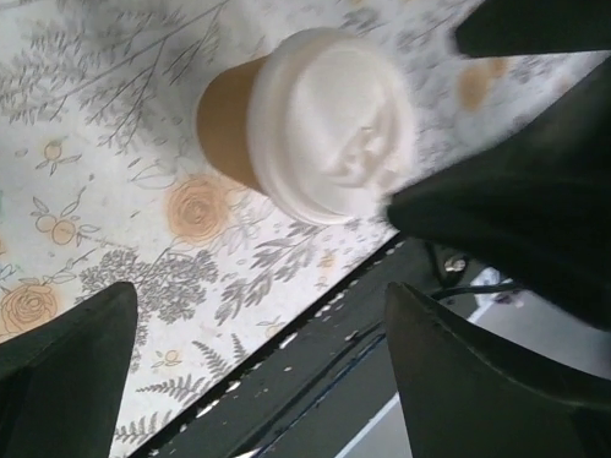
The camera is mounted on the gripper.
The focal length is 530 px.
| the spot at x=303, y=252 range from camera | 365 mm |
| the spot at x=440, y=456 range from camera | 106 mm |
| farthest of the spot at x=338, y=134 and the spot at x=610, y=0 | The spot at x=338, y=134 |
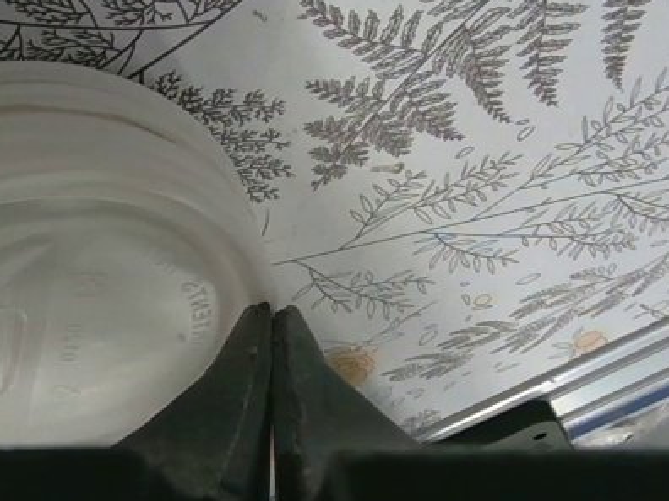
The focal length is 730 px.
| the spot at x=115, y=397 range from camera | 159 mm |
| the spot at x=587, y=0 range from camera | 170 mm |
